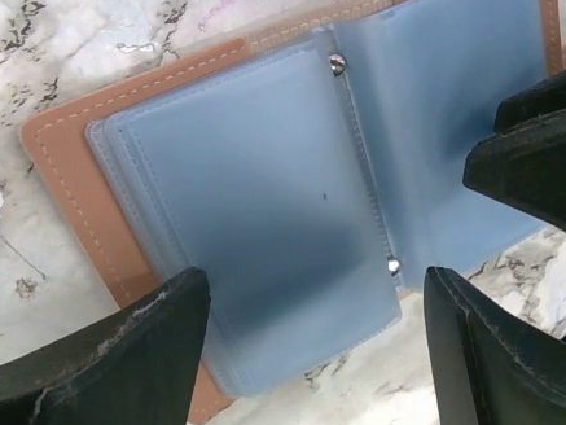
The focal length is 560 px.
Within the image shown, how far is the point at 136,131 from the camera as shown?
5.49 inches

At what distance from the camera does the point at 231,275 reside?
15.9 cm

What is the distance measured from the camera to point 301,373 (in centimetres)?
19.5

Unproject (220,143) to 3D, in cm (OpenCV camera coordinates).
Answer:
(-1.5, -1.8, 14.6)

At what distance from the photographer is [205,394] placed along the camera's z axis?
180 millimetres

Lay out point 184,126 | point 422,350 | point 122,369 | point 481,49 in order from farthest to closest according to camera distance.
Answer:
point 422,350
point 481,49
point 184,126
point 122,369

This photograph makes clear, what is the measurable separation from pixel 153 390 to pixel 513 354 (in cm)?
6.5

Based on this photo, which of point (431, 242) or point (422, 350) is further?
point (422, 350)

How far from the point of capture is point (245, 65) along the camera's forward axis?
0.472 feet

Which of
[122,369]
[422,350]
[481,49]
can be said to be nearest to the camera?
[122,369]

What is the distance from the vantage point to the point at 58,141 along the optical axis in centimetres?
14.1

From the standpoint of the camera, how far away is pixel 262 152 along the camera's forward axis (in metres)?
0.150

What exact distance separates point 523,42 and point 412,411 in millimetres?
146

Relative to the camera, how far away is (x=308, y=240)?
6.43 inches

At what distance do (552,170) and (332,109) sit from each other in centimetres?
6.0

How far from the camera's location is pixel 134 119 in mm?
138

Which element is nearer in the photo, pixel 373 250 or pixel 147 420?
pixel 147 420

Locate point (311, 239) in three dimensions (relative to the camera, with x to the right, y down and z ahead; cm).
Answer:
(0.9, 0.8, 16.4)

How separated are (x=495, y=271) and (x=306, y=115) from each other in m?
0.112

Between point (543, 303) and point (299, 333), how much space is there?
4.83 inches

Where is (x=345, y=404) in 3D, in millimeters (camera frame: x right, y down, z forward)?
(23, 71, 207)

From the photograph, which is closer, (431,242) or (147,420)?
(147,420)

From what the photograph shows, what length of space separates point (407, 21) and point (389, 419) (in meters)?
0.150
